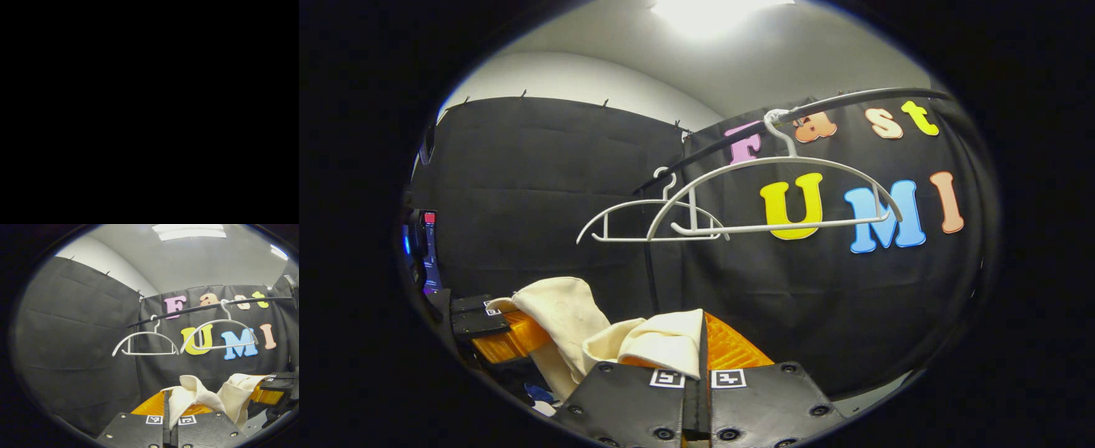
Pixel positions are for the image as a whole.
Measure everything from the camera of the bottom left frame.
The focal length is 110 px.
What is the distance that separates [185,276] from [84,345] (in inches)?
99.71

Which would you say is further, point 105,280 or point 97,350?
point 105,280

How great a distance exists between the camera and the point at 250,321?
62.6cm

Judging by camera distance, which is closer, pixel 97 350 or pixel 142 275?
pixel 97 350

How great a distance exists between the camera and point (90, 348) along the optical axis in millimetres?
711

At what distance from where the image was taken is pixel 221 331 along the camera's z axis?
798 mm

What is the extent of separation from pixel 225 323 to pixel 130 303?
1128 millimetres

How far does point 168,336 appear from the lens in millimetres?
1071

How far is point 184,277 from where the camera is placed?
81.12 inches

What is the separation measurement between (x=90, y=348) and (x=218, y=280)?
2.818 metres

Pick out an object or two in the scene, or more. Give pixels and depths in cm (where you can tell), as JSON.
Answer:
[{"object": "cream garment", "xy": [202, 397]}, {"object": "rail", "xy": [209, 306], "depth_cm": 32.9}]

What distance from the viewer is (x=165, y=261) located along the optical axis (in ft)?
5.581

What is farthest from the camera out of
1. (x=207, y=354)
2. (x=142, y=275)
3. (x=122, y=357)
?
(x=142, y=275)

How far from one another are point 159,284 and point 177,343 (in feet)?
7.421

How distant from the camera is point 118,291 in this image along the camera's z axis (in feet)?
3.715

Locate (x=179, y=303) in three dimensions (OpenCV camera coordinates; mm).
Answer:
(344, -453, 1169)

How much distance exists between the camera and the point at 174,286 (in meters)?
2.480

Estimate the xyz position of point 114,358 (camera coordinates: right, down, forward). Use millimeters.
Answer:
(-315, 220, 856)
